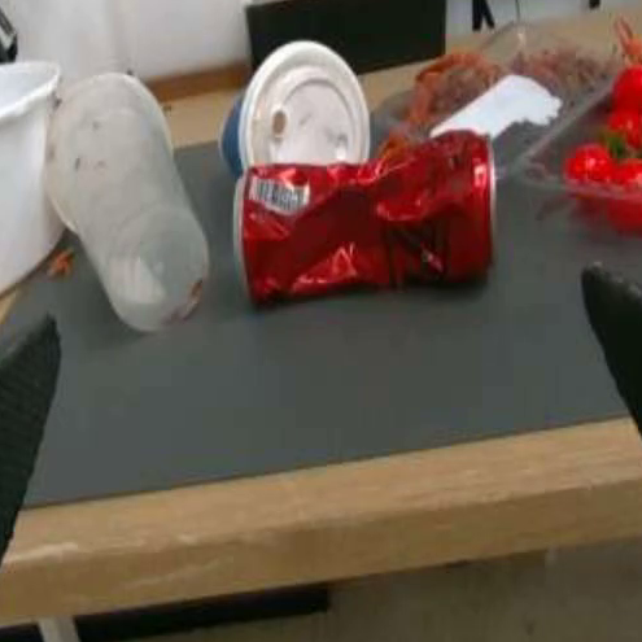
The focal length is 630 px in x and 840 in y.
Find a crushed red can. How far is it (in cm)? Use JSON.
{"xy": [405, 217], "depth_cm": 32.3}
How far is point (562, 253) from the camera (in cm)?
34.7
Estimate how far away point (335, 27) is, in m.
0.723
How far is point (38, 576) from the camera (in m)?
0.241
